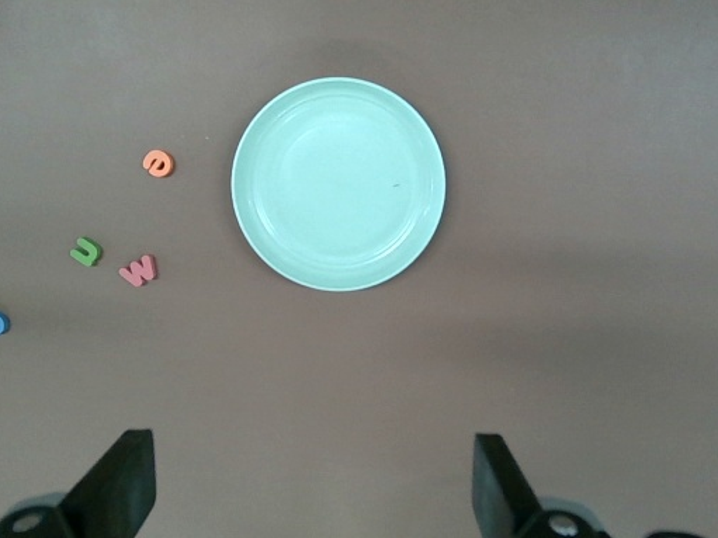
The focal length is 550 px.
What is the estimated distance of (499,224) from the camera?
1.756 feet

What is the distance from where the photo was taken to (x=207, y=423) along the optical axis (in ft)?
1.95

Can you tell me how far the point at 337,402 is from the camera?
0.59m

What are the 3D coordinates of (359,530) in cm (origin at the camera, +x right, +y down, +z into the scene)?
(0.0, 29.7, 62.8)

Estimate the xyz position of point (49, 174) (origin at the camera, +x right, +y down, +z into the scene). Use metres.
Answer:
(-0.304, -0.093, 0.526)

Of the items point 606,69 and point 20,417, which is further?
point 20,417

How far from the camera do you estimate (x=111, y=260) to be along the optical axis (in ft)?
1.80

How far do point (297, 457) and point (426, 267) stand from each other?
0.837 ft

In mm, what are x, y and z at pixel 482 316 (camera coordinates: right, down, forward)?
(126, 48, 560)

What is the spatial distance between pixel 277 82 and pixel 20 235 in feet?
1.00

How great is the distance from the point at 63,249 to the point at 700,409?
68.6 cm

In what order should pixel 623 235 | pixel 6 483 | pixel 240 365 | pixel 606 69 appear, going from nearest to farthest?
pixel 606 69 → pixel 623 235 → pixel 240 365 → pixel 6 483

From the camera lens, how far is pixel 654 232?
1.760 ft

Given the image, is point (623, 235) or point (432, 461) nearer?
point (623, 235)

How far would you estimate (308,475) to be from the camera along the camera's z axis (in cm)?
61.0

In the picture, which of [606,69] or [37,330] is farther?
[37,330]

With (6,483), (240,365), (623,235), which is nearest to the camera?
(623,235)

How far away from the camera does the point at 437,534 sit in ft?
2.06

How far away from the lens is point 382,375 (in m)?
0.58

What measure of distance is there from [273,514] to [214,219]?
1.123 ft

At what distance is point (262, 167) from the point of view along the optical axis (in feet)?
1.68

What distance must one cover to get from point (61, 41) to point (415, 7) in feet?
1.08

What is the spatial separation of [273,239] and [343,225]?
0.07m
